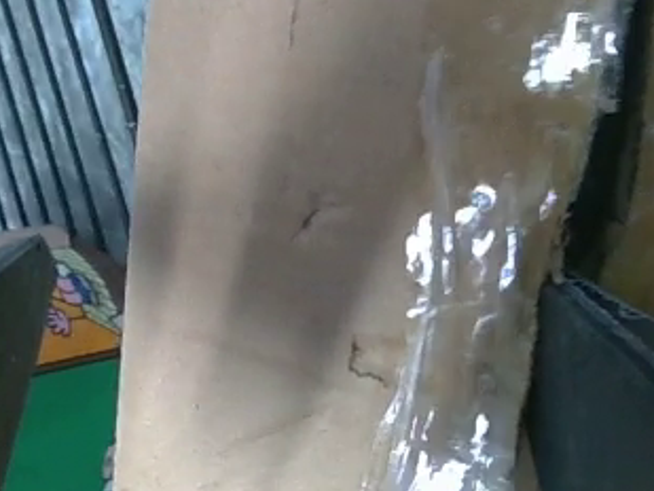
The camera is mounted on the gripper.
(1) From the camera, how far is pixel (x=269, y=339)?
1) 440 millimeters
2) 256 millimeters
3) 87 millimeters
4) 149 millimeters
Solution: 4) 149 millimeters
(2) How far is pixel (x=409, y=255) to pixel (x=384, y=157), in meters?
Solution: 0.016 meters.
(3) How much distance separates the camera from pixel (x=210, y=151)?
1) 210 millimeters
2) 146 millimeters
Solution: 2) 146 millimeters
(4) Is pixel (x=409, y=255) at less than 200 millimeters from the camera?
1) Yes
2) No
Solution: 1) Yes
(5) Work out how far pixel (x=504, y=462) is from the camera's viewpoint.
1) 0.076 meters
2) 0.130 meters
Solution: 2) 0.130 meters
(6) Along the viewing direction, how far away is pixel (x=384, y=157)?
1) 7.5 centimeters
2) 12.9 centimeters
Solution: 2) 12.9 centimeters
